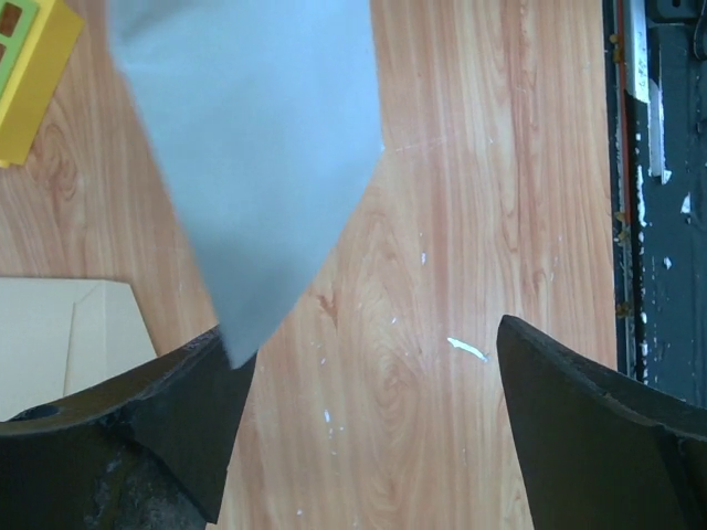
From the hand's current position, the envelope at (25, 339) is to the left.
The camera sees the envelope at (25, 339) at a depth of thirty centimetres.
